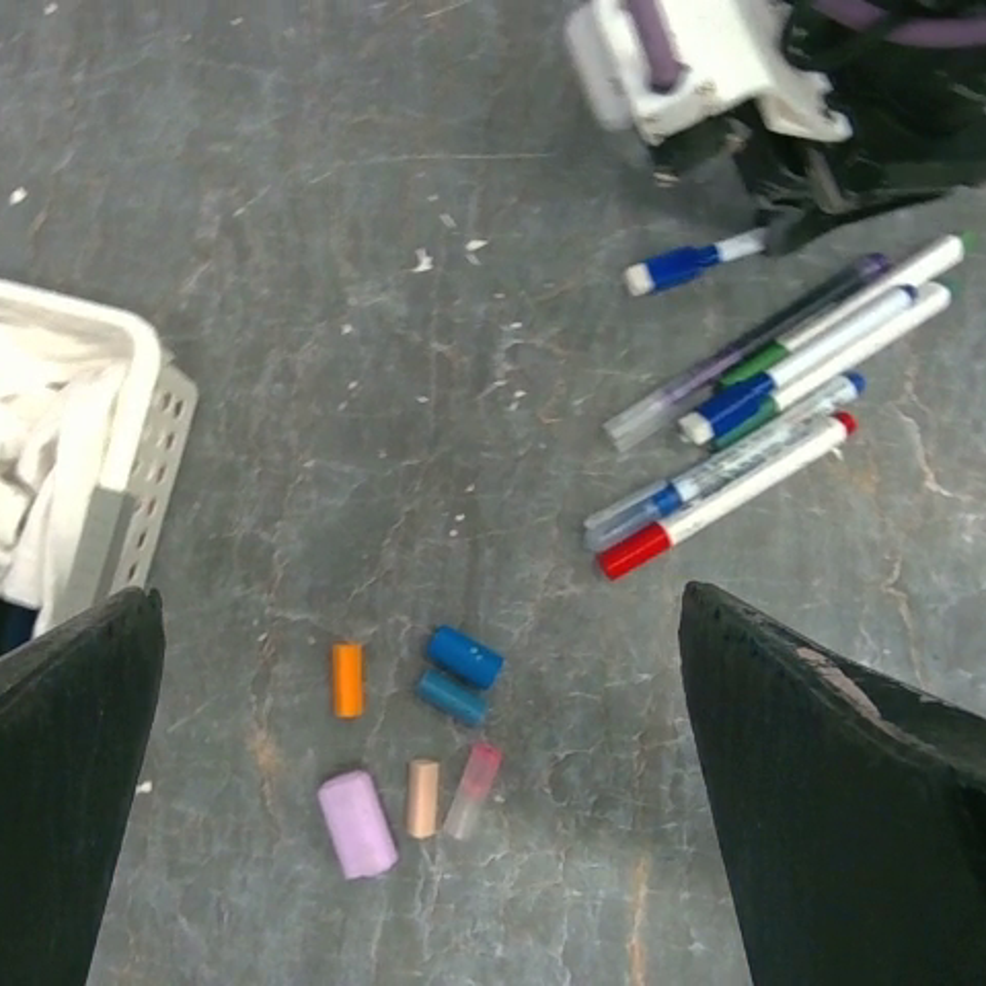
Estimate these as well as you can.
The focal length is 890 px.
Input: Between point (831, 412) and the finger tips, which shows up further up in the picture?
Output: Point (831, 412)
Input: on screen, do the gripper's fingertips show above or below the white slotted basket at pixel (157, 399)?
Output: Below
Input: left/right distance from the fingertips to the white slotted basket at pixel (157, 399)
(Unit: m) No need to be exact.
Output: 0.11 meters to the left
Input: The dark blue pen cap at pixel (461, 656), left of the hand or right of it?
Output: Right
